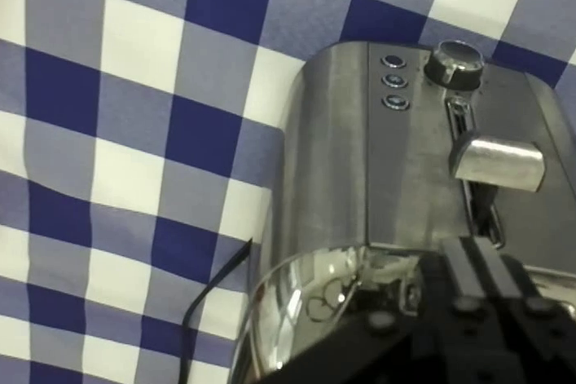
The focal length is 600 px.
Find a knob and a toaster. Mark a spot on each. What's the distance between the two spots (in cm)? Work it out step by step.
Knob: at (453, 68), depth ≈ 27.2 cm
Toaster: at (435, 153), depth ≈ 23.6 cm
Gap across the image ≈ 4.4 cm
Depth gap = 27.2 - 23.6 = 3.6 cm
Straight-line distance = sqrt(gap across the image^2 + depth gap^2) = sqrt(4.4^2 + 3.6^2) = 5.7 cm
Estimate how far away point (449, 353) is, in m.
0.106
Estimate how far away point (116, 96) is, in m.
0.348
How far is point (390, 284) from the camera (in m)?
0.192
